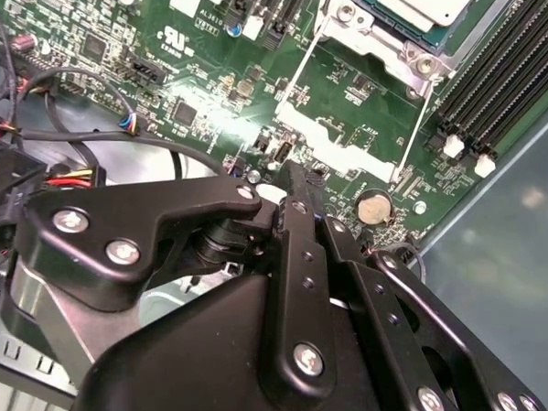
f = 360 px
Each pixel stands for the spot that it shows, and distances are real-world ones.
distance the spot at pixel column 423, row 155 to the spot at pixel column 291, row 236 = 0.13 m.
point-to-point distance the spot at pixel column 370, row 243–the spot at pixel column 460, row 321 = 0.12 m.
estimated depth of the spot at pixel column 423, row 155 = 0.20 m.
nearest to cam (the spot at pixel column 280, row 325|the spot at pixel column 370, row 243) = The spot at pixel column 280, row 325.
range to the spot at pixel column 282, row 364 = 0.06 m.
depth reading for the spot at pixel column 291, row 236 = 0.10 m.
the spot at pixel column 419, row 189 z distance from camera = 0.21 m.
